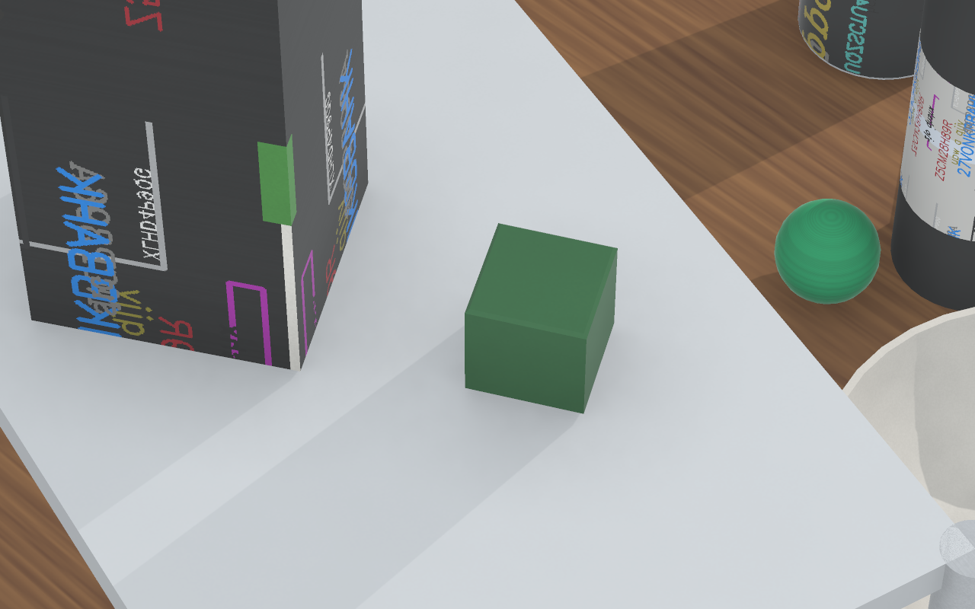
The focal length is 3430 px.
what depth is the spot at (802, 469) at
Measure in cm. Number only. 89.8
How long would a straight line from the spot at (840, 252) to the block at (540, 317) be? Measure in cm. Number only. 40.1
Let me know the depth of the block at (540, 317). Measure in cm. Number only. 88.9
